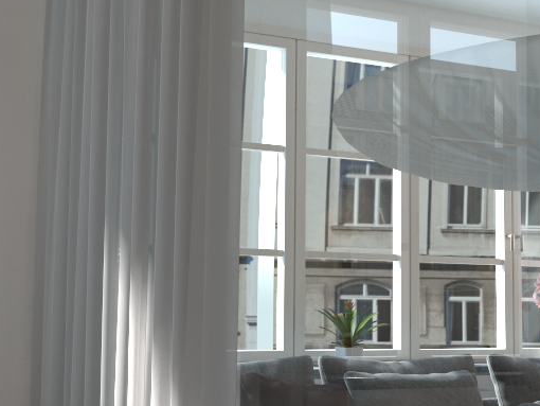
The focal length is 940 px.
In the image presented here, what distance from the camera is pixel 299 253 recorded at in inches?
62.7

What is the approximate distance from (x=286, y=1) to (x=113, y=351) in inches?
37.4

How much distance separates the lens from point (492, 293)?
112cm

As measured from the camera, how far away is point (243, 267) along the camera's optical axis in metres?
1.81

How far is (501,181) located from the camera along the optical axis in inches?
44.0

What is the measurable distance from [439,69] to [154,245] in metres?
1.02

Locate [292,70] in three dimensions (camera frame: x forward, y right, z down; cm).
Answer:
(166, 4, -23)

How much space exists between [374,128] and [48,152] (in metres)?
1.90

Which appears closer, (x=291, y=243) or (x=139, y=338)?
(x=291, y=243)

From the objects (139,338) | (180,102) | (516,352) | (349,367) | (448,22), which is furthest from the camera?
(139,338)

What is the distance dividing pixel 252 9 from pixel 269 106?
0.74ft

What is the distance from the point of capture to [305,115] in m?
1.60

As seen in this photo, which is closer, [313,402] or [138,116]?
[313,402]

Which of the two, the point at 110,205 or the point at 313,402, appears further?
the point at 110,205

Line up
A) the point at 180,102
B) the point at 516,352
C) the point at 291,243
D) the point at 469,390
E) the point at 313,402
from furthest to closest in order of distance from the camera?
the point at 180,102 → the point at 291,243 → the point at 313,402 → the point at 469,390 → the point at 516,352

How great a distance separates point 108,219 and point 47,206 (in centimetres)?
88

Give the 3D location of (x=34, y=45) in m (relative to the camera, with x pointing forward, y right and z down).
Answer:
(3.32, -0.83, -0.56)

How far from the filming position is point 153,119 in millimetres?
2139

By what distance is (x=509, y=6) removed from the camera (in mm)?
1123

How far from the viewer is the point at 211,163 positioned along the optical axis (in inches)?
65.4

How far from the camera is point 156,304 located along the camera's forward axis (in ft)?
6.14

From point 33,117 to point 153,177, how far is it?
132 centimetres

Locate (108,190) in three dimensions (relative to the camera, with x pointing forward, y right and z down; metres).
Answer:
(2.25, -0.39, -0.03)
